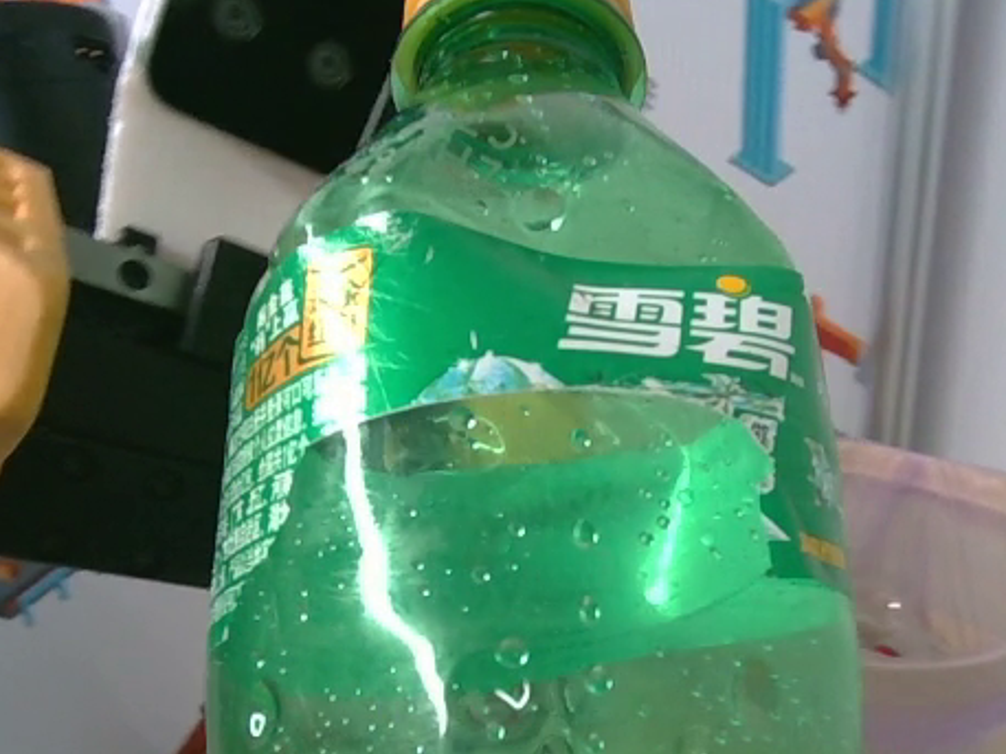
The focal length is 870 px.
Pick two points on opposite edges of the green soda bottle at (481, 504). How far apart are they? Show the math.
True span ≈ 5.2 cm
Endpoints: (220, 516), (837, 490)
Span in the image = sqrt((837 - 220)^2 + (516 - 490)^2) = 618 px
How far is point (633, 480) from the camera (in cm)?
6.4
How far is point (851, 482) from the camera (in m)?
0.591
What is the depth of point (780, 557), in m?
0.065
